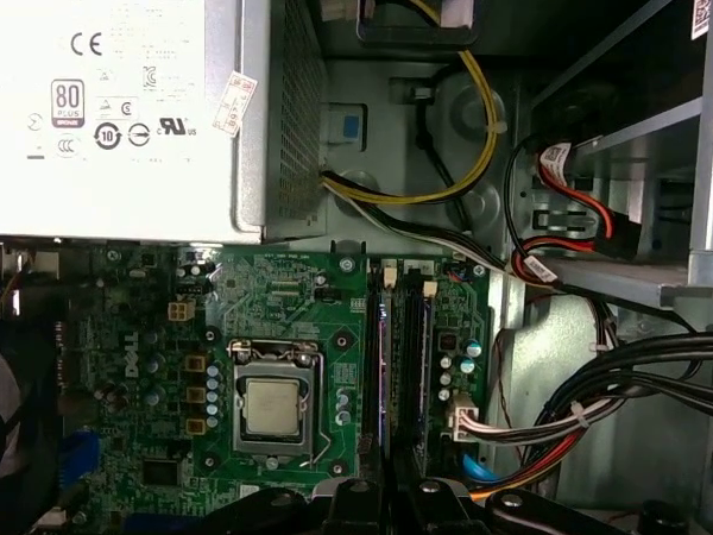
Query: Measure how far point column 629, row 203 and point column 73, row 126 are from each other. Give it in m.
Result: It's about 0.266 meters.
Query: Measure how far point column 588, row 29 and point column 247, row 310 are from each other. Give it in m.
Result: It's about 0.213 meters.
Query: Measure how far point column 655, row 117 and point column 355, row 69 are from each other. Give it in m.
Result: It's about 0.166 meters.
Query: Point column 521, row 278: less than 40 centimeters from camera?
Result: yes
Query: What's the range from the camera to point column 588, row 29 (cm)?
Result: The depth is 19.4 centimeters.
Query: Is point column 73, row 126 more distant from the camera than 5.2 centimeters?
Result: yes
